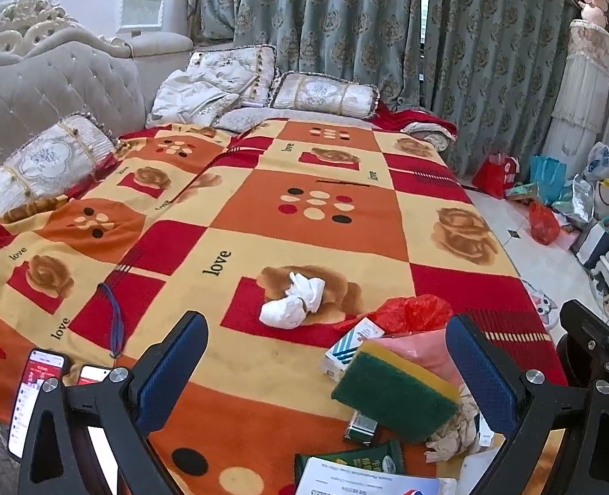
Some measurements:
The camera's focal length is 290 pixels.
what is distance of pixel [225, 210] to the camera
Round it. Approx. 51 centimetres.
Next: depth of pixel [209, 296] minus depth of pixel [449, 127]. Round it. Approx. -89 centimetres.
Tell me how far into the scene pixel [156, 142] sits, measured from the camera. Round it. Approx. 98 centimetres.
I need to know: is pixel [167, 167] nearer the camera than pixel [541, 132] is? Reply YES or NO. YES.
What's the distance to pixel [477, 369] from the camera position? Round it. Approx. 8 centimetres.
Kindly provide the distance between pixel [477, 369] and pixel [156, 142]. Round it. Approx. 121 centimetres.
